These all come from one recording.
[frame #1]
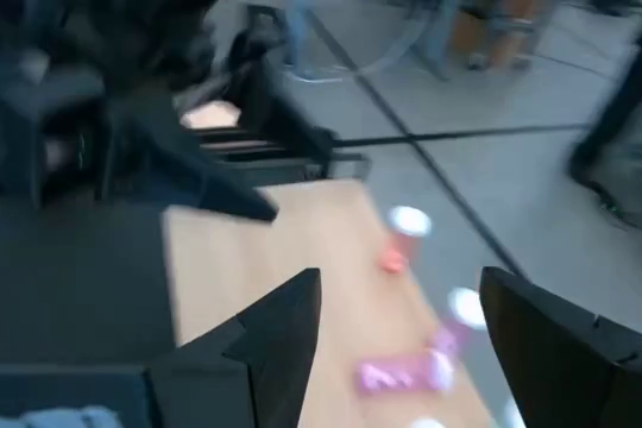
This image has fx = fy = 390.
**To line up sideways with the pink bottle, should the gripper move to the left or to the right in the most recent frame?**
Right

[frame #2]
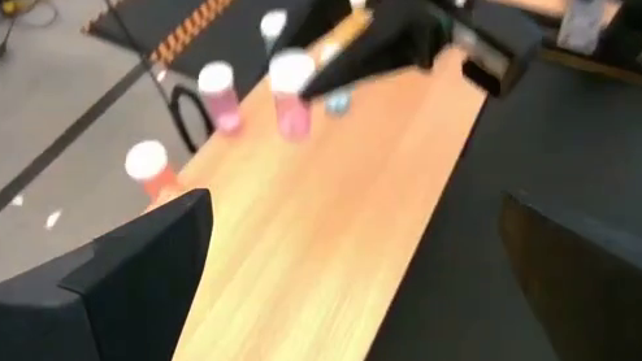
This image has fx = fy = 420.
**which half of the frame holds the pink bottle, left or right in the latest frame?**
Left

